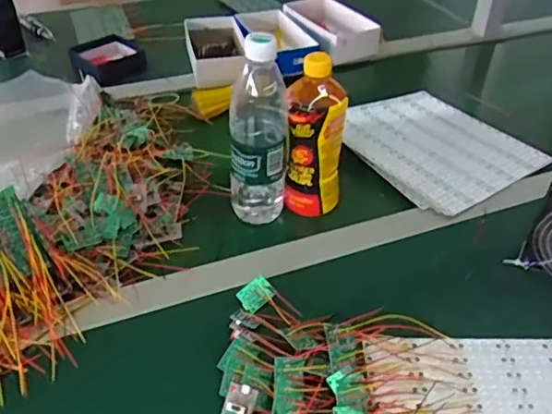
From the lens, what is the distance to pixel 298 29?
1.022m

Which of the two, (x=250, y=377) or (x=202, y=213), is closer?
(x=250, y=377)

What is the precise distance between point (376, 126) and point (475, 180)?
166mm

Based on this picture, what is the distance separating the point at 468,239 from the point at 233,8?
0.766 meters

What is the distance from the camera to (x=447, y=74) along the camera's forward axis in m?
1.129

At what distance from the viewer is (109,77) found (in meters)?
1.036

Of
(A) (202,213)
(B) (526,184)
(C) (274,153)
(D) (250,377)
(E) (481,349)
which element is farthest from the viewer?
(B) (526,184)

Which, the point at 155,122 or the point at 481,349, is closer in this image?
the point at 481,349

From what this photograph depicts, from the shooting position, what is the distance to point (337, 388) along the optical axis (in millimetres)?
487

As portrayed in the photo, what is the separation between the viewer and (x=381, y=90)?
112.1cm

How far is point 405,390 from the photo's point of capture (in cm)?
51.6

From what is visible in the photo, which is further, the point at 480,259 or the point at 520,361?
the point at 480,259

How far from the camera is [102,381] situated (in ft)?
1.634

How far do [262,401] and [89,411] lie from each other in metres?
0.147

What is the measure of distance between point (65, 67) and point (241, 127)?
21.08 inches

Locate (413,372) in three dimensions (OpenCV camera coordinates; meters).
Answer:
(0.126, 0.152, 0.529)

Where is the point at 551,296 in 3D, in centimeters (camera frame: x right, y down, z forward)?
(31.1, 10.1, 64.9)

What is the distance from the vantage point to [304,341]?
0.537 meters

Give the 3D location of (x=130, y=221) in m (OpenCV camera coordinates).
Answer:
(-0.165, 0.016, 0.651)

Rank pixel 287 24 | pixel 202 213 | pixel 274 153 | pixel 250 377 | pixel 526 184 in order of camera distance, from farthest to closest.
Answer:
pixel 287 24, pixel 526 184, pixel 202 213, pixel 274 153, pixel 250 377

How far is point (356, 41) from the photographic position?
3.422 feet

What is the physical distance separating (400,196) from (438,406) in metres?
0.293

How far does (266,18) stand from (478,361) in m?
0.779
